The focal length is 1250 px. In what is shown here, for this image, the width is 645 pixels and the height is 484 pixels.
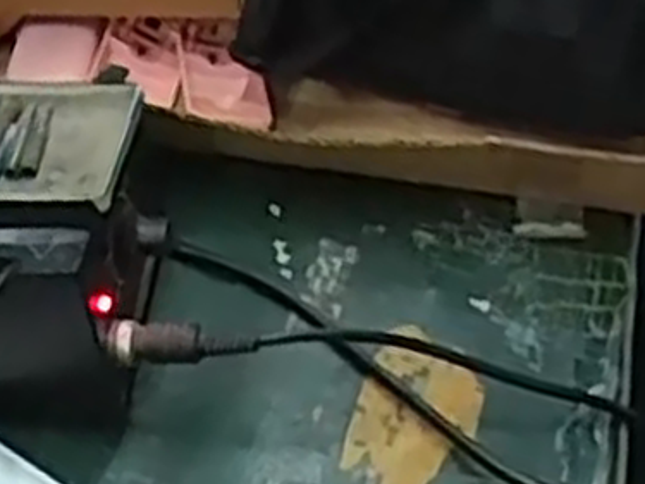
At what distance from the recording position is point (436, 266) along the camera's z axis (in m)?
0.58

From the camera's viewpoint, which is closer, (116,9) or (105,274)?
(105,274)

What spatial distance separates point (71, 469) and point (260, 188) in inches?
6.89

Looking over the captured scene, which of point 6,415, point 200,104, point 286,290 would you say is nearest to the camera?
point 6,415

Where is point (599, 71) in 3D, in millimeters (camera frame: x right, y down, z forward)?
(131, -81, 593)

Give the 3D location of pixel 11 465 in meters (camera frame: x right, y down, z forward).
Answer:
(-0.122, 0.087, 0.489)

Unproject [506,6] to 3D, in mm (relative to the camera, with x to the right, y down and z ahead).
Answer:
(86, -110, 581)

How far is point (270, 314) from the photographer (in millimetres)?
561

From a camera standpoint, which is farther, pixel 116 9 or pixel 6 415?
pixel 116 9

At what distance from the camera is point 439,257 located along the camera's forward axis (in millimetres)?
585

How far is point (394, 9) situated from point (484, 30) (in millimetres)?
43

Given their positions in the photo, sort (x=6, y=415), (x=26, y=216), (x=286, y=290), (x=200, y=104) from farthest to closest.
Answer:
(x=200, y=104) > (x=286, y=290) > (x=6, y=415) > (x=26, y=216)

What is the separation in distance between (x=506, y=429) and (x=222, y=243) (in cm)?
15.6

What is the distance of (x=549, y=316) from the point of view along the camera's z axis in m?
0.56

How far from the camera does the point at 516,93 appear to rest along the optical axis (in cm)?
60.5

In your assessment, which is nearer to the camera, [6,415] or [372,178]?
[6,415]

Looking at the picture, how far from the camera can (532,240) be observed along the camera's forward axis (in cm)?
58.6

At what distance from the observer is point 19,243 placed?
0.46 metres

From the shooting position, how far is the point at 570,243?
1.925ft

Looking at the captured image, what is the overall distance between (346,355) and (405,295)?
0.05 metres

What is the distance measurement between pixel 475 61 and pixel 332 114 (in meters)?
0.10

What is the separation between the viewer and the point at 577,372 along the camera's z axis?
54.3cm

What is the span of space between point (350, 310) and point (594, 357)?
10.6 centimetres
